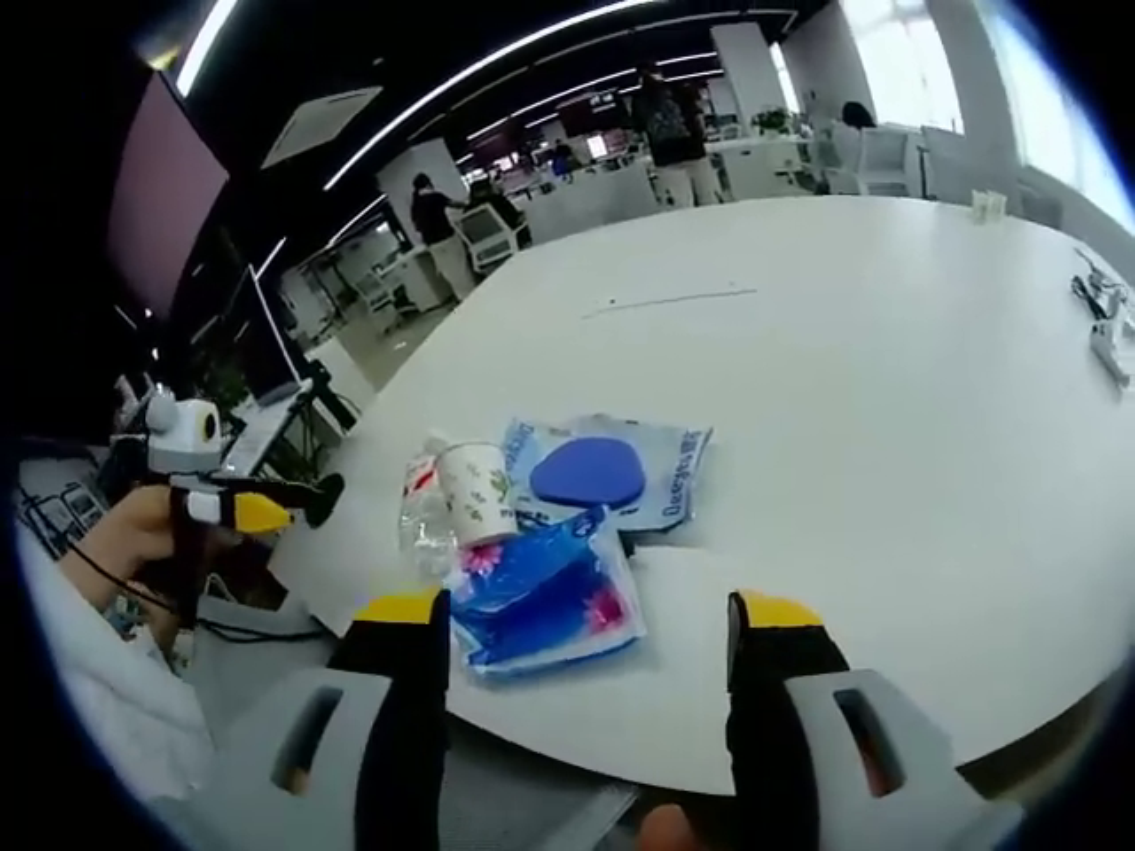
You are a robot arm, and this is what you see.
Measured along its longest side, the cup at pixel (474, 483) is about 0.08 m.
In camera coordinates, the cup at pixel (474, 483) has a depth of 0.29 m.
